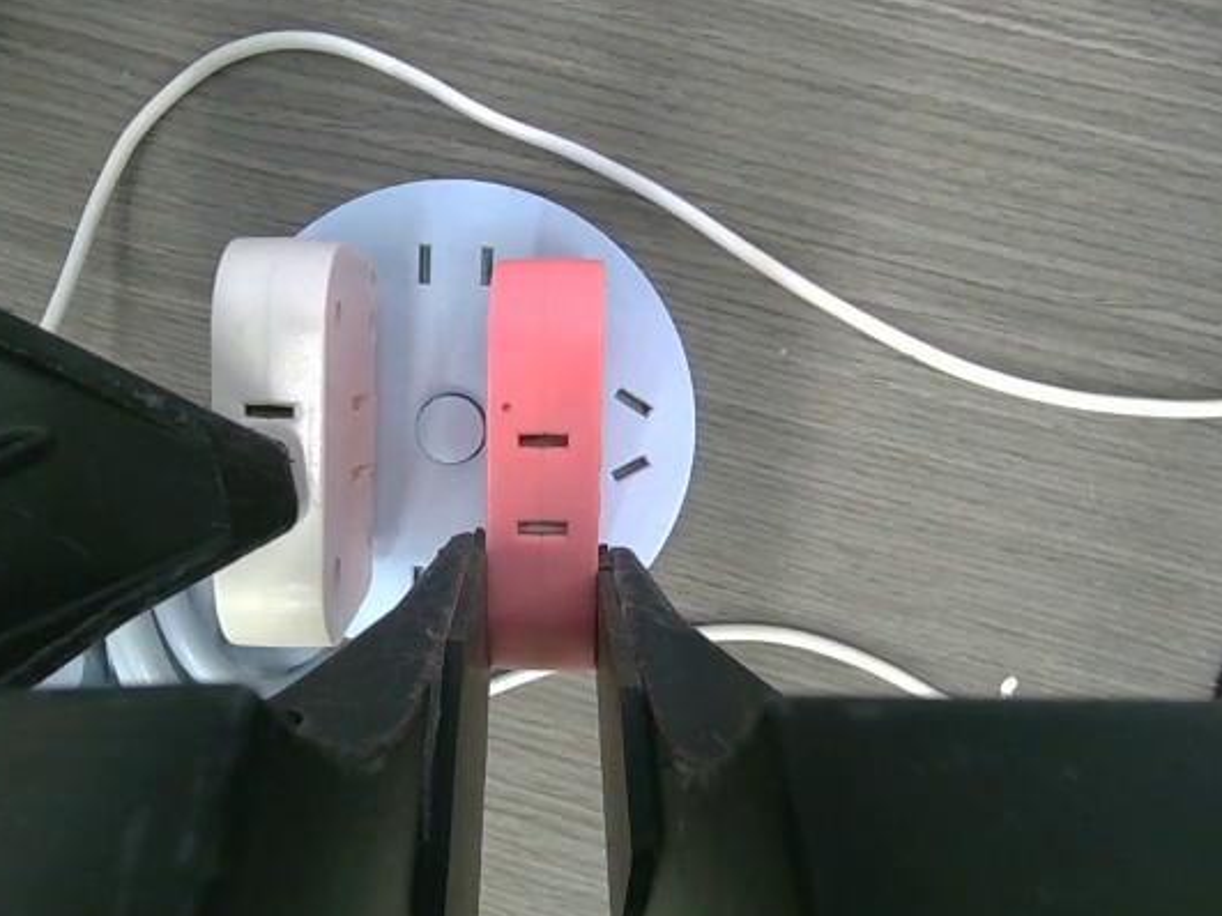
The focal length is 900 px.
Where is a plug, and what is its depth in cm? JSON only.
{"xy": [293, 325], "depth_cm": 14.1}
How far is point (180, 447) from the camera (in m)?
0.112
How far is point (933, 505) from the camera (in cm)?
20.8
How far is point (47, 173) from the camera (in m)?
0.220
